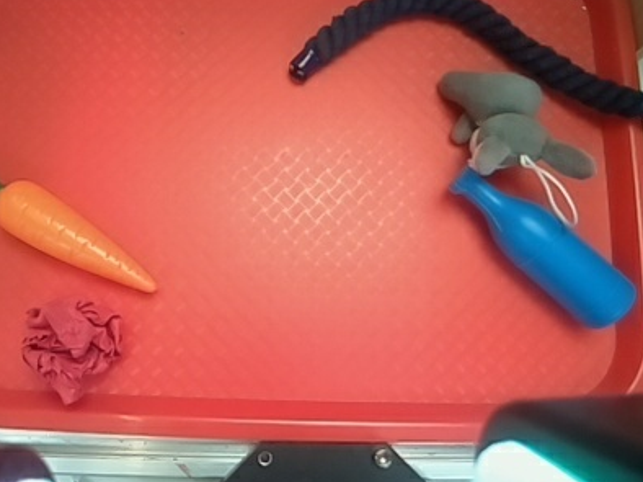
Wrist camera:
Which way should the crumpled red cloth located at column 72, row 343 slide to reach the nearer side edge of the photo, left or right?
Left.
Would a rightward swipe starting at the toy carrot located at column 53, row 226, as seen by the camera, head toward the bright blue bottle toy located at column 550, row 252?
Yes.
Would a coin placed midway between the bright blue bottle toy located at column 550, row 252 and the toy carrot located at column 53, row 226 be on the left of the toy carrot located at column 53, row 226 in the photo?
No.
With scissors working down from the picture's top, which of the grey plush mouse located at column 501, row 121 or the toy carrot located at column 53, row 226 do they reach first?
The grey plush mouse.
